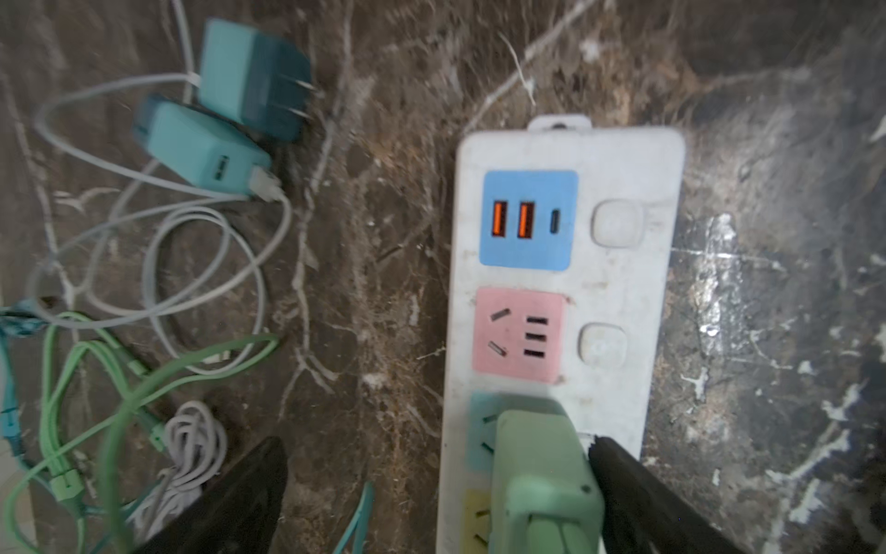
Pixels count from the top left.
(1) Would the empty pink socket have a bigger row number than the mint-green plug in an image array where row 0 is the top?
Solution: no
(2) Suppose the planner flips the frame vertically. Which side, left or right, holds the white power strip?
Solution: right
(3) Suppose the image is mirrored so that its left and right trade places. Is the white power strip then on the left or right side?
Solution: left
